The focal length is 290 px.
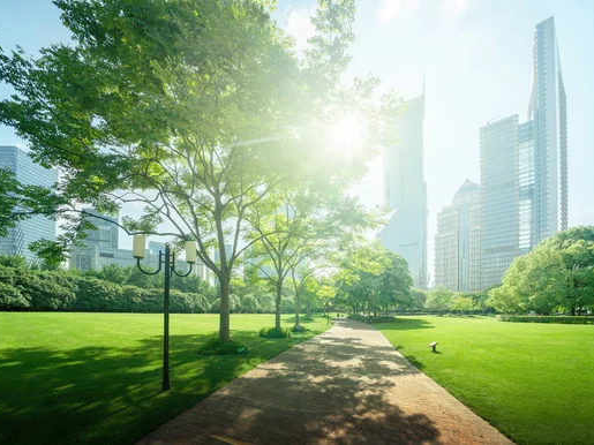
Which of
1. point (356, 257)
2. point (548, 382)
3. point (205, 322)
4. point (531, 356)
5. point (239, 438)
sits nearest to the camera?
point (239, 438)

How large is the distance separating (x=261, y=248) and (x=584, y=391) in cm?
2043

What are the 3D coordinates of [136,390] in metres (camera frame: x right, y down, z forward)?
(-4.21, 4.43, 7.89)

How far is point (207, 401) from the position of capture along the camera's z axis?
736cm

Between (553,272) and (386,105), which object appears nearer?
(386,105)

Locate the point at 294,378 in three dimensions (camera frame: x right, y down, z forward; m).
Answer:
(-0.05, 5.18, 9.62)

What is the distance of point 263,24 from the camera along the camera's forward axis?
31.8ft

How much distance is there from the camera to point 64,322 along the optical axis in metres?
22.9

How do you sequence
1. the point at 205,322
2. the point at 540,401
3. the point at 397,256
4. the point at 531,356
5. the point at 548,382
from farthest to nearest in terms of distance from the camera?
1. the point at 397,256
2. the point at 205,322
3. the point at 531,356
4. the point at 548,382
5. the point at 540,401

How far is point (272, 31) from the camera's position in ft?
34.8

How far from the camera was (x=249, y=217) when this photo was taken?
21.0 metres

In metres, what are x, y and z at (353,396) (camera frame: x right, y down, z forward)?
(1.58, 4.79, 7.93)

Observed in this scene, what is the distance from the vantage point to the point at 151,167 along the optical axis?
1413 cm

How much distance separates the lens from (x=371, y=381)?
9.47 m

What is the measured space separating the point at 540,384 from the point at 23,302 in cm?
4452

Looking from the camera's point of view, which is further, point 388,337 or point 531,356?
point 388,337

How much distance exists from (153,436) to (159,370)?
489 centimetres

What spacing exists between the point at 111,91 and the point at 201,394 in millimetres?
10679

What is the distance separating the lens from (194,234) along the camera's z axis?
48.8 feet

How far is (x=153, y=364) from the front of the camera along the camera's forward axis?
425 inches

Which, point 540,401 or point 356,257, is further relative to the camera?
point 356,257

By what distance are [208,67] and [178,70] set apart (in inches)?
36.1

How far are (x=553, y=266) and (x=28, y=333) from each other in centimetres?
5624
